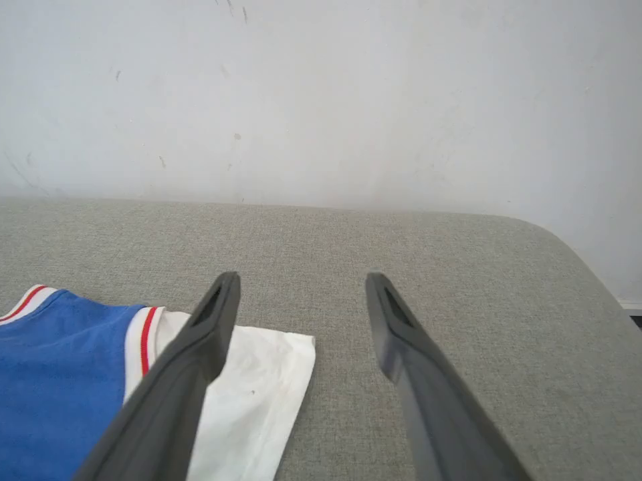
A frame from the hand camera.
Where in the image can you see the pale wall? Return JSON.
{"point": [306, 86]}
